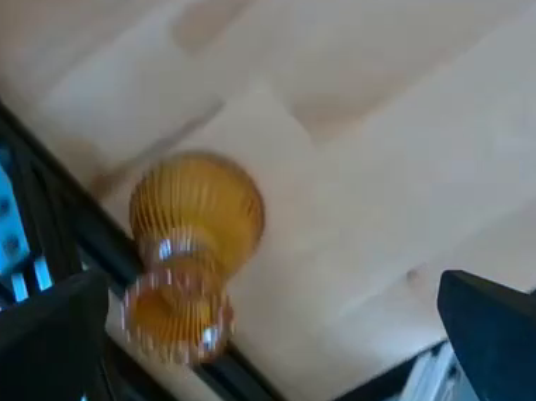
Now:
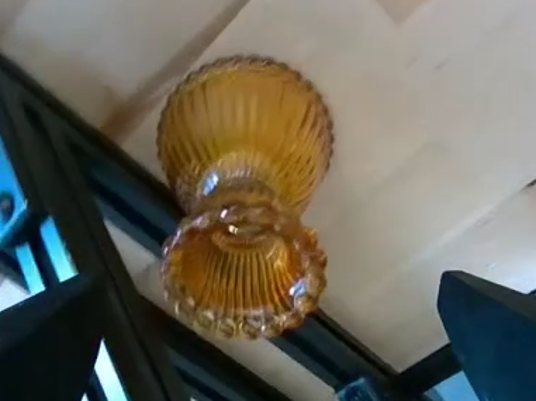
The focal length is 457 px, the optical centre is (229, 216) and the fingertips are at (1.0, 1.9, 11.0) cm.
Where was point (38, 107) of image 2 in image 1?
[43, 169]
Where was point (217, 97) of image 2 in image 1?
[179, 181]
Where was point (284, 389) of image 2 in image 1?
out of view
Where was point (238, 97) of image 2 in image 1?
[195, 183]
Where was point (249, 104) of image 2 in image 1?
[202, 190]
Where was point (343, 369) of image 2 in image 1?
out of view
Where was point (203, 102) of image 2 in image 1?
[168, 182]
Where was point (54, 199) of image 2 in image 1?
[46, 242]
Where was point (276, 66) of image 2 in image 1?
[228, 165]
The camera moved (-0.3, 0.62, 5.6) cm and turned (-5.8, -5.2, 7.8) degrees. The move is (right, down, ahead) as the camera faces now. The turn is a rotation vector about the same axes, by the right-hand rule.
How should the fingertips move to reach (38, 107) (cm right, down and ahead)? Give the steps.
Same point in image 1: (43, 169)
Lens distortion: small
With the camera's turn undone = (43, 169) rotated by (5.8, 5.2, -7.8) degrees = (80, 147)
Shift in x = 80 - 38 = 42 px
Pixels from centre = 80 - 229 = -149 px
Depth = (focal length * move right - pixels from centre * move ahead) / shift = (457 * (-0.3) - (-149) * 5.6) / 42 = (-137.1 - (-834.4)) / 42 = 697.3 / 42 = 16.6 cm
Right of the camera = (x - centre x) * depth / focal length = (38 - 229) * 16.6 / 457 = -6.9 cm
Down from the camera = (y - centre y) * depth / focal length = (107 - 216) * 16.6 / 457 = -4.0 cm
Offset = (right, down, depth) - fingertips = (-6.9, -4.0, 16.6) - (1.0, 1.9, 11.0) = (-7.9, -5.9, 5.6) cm
Would the fingertips close on that exact spot? no
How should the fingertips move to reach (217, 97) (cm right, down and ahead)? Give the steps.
Same point in image 1: (179, 181)
Lens distortion: small
With the camera's turn undone = (179, 181) rotated by (5.8, 5.2, -7.8) degrees = (213, 139)
Shift in y = 139 - 97 = 42 px
Pixels from centre = 139 - 216 = -77 px
Depth = (focal length * move down - pixels from centre * move ahead) / shift = (457 * 0.62 - (-77) * 5.6) / 42 = (283.34 - (-431.2)) / 42 = 714.54 / 42 = 17.0 cm
Right of the camera = (x - centre x) * depth / focal length = (217 - 229) * 17.0 / 457 = -0.4 cm
Down from the camera = (y - centre y) * depth / focal length = (97 - 216) * 17.0 / 457 = -4.4 cm
Offset = (right, down, depth) - fingertips = (-0.4, -4.4, 17.0) - (1.0, 1.9, 11.0) = (-1.4, -6.3, 6.0) cm
Would the fingertips close on that exact spot? no
